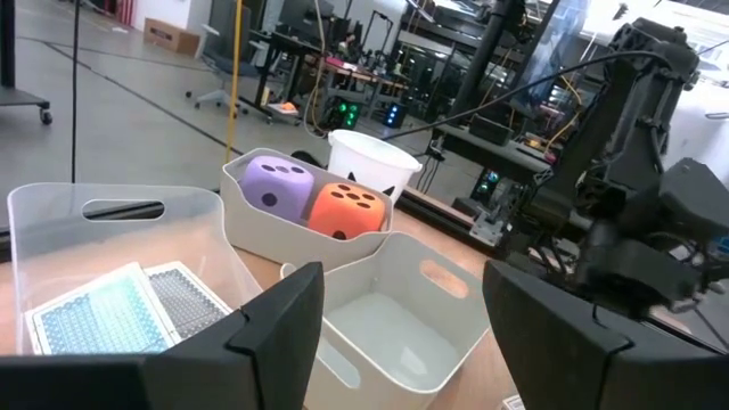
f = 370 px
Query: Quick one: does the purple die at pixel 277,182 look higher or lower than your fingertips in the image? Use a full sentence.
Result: The purple die at pixel 277,182 is higher in the image.
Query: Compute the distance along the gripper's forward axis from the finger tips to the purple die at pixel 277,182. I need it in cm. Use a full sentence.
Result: Counting only the direction the gripper points, the purple die at pixel 277,182 is ahead of the jaw tips by 30.2 cm.
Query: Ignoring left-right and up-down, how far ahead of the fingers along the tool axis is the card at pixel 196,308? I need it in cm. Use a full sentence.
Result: In the pointing direction, the distance still to close between the jaws and the card at pixel 196,308 is 14.5 cm.
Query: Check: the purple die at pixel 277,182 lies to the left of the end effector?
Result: Yes
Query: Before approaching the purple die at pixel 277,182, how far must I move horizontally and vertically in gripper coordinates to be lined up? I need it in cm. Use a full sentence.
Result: The alignment correction needed for the purple die at pixel 277,182 in the end effector's frame is 11.3 cm left and 5.9 cm down.
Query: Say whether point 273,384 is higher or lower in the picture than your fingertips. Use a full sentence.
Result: Point 273,384 is lower in the picture.
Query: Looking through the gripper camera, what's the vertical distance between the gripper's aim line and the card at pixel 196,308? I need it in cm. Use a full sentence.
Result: Relative to where the jaws point in the wrist view, the card at pixel 196,308 is 11.5 cm down.
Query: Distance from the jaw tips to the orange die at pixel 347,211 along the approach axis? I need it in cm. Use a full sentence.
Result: Counting only the direction the gripper points, the orange die at pixel 347,211 is ahead of the jaw tips by 29.3 cm.
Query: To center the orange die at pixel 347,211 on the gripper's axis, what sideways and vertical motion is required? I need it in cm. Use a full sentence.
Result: To line the gripper up with the orange die at pixel 347,211 in its own frame, it should move 3.3 cm left and 8.9 cm down.
